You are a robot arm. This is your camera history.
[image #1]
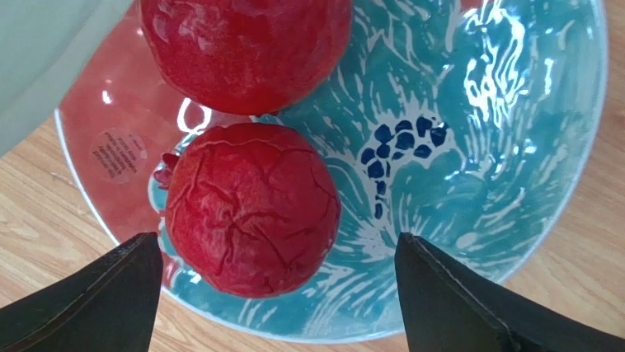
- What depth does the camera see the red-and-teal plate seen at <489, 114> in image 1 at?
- Approx. 21.3 cm.
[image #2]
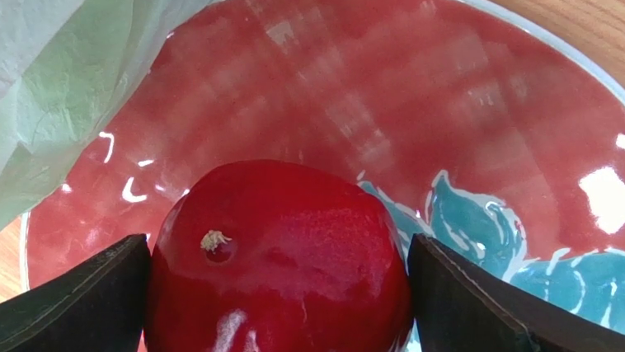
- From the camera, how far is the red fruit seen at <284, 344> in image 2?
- Approx. 11.4 cm.
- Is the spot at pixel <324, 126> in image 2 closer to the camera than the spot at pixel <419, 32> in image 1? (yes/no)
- Yes.
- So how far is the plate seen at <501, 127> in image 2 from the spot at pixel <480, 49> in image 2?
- Approx. 2.5 cm.
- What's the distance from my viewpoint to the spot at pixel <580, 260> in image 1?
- Approx. 23.2 cm.
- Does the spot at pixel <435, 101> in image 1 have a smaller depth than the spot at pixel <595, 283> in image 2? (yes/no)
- No.
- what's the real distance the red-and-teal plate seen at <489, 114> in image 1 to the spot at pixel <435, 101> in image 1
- Approx. 2.1 cm.
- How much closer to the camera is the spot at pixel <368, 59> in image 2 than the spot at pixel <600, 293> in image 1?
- 8.1 cm.
